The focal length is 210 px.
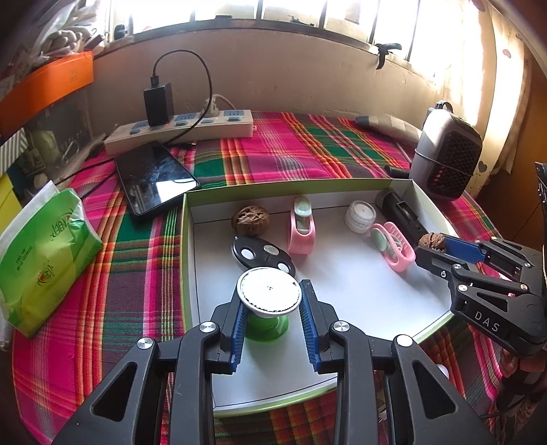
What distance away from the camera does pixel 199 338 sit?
0.230ft

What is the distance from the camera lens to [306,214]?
161 mm

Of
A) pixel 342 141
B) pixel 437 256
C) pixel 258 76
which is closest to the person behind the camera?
pixel 437 256

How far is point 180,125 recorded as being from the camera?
26.7 centimetres

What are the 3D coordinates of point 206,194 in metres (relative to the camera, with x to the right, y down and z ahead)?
(-0.051, -0.029, 0.153)

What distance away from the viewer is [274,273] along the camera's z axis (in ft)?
0.37

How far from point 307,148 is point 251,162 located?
0.334ft

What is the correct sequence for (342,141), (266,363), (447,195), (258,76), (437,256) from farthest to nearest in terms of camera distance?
1. (258,76)
2. (342,141)
3. (447,195)
4. (437,256)
5. (266,363)

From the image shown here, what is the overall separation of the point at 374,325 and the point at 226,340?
0.359 feet

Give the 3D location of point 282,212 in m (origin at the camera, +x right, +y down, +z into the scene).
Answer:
(0.008, -0.019, 0.188)

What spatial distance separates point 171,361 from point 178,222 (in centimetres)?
13.5

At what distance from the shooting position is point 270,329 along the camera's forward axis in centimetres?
11.3

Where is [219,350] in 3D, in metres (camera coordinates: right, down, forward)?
(-0.021, 0.045, 0.070)

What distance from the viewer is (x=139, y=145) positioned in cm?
26.0

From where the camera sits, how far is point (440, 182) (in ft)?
0.72

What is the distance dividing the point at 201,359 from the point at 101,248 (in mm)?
159

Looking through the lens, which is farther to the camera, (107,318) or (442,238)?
(442,238)

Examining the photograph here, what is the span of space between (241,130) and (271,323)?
0.897 feet

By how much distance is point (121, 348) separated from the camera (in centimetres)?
9.8

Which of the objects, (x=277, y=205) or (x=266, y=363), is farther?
(x=277, y=205)

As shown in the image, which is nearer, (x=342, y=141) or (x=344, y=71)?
(x=342, y=141)

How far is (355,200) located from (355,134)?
0.26m

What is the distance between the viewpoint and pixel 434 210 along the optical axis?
178 mm
